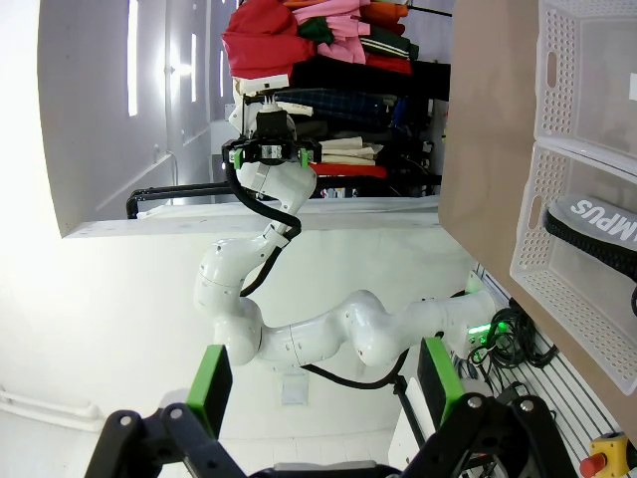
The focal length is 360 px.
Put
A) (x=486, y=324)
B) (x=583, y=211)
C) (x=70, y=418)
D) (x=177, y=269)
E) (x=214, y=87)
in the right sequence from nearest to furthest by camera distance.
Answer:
(x=583, y=211) < (x=486, y=324) < (x=177, y=269) < (x=70, y=418) < (x=214, y=87)

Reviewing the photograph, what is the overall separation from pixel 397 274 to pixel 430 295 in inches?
10.72

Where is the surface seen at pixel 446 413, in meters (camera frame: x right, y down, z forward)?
(0.038, 0.051, 0.097)

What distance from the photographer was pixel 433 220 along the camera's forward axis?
204.6 cm

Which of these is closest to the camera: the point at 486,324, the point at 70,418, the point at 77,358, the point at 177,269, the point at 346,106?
the point at 486,324

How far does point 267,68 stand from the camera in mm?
1576

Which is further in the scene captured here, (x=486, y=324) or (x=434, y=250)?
(x=434, y=250)

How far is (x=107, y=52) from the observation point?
2.15 m

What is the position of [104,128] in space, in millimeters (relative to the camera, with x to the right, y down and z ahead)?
(-1612, -864, 2266)

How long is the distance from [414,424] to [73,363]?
2.32 metres

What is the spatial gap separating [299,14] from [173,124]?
123.39 inches

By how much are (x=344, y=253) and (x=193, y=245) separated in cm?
80.5

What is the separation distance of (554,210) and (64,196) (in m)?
2.32

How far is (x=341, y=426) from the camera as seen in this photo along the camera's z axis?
2.46 m

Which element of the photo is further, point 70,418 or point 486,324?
point 70,418

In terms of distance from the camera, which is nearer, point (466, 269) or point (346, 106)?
point (346, 106)

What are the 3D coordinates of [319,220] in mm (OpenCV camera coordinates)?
(-1, -133, 1984)

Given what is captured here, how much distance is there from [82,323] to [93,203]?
0.82 m

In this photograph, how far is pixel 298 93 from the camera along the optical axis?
5.478ft

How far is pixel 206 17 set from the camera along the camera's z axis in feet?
16.77

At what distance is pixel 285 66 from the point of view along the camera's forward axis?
1545 millimetres

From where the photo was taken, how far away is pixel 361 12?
5.091 ft

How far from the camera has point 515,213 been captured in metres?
0.60
